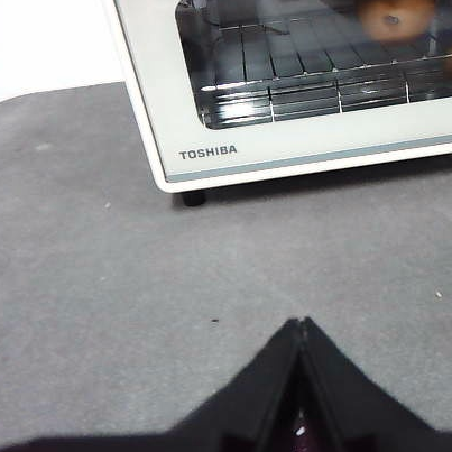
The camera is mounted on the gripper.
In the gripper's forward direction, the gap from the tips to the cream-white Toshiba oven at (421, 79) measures 275 mm.
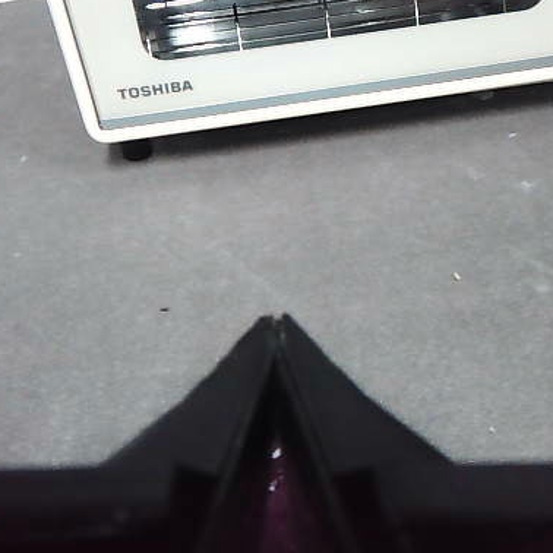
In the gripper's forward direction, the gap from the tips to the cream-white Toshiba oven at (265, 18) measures 267 mm.
